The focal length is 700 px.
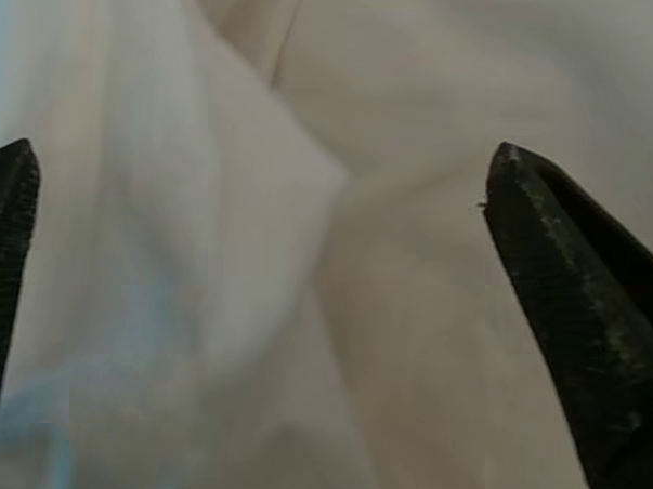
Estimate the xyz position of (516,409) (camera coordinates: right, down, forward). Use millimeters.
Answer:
(44, 39, 180)

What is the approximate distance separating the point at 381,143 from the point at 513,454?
85mm

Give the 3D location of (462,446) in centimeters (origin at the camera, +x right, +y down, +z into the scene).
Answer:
(3.3, 5.1, 18.9)

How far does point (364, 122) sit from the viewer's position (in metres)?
0.20

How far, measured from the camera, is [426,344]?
0.19 meters

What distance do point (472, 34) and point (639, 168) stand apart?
0.05 metres

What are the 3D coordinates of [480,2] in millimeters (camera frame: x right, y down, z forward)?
(38, -61, 180)

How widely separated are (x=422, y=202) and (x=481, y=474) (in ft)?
0.23

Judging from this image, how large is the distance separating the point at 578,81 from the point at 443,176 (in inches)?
1.50

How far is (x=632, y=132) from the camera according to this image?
0.530 feet

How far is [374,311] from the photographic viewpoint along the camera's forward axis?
198 mm

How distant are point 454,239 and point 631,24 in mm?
63

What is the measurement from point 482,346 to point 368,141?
0.06 meters

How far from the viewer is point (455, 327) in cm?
18.5

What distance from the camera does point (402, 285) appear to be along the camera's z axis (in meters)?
0.19

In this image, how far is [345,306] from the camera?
20.3 cm

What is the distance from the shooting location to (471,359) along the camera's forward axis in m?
0.18

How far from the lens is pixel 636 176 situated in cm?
16.2
